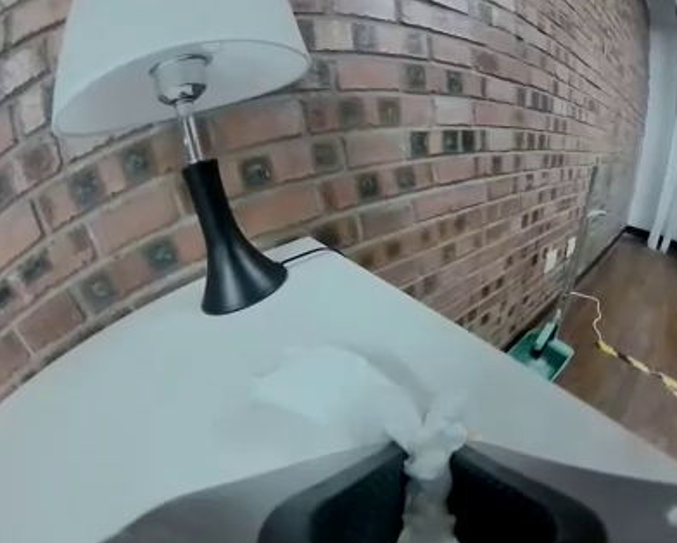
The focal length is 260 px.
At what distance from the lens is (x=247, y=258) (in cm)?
27.3

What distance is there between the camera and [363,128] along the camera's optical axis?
40.9 centimetres

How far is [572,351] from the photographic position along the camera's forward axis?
745 mm

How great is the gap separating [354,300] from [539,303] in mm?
1164

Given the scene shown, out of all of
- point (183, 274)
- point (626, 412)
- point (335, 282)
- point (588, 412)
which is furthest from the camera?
point (626, 412)

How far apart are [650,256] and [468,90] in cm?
246.9

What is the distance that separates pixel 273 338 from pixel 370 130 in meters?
0.363

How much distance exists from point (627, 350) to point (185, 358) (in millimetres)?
1568

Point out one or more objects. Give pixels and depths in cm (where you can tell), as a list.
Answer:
- brick wall (448, 83): 43.5 cm
- lamp (182, 16)
- white table (68, 429)

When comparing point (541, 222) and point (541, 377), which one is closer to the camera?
point (541, 377)

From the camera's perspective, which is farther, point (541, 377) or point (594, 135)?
point (594, 135)

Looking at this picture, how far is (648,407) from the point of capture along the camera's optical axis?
1.507 feet

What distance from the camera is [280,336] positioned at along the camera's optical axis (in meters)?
0.204

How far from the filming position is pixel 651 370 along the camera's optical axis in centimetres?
56.0

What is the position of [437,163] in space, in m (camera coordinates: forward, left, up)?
(0.489, -0.187, 0.224)

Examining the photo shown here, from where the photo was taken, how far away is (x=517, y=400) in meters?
0.101

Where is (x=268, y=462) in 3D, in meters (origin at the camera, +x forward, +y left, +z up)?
(0.115, 0.041, -0.093)

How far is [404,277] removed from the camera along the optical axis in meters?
0.545
